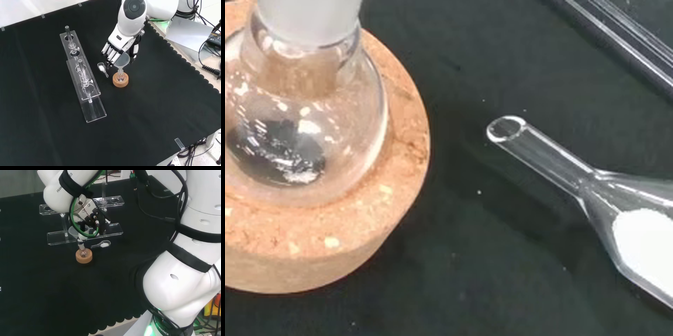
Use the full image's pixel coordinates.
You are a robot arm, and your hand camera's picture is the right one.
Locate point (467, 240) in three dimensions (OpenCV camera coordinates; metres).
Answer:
(0.006, 0.023, 0.267)

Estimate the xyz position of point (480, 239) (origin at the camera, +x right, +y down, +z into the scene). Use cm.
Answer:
(1.0, 2.3, 26.9)

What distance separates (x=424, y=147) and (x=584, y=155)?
3.14 inches

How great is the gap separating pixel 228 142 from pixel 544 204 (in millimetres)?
110

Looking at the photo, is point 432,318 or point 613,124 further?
point 613,124

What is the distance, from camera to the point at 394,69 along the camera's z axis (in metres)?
0.25

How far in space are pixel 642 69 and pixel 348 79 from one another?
0.504 feet

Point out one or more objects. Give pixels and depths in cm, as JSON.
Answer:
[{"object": "round-bottom flask", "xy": [293, 100], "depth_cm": 21.0}]

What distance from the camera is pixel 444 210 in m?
0.27

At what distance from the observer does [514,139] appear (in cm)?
27.3

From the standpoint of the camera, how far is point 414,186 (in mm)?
234

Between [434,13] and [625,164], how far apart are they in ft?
0.28

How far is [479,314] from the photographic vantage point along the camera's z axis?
25.7 centimetres

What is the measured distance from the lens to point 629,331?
273mm

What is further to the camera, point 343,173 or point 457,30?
point 457,30

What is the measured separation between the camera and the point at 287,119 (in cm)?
21.4

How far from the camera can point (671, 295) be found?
275 mm
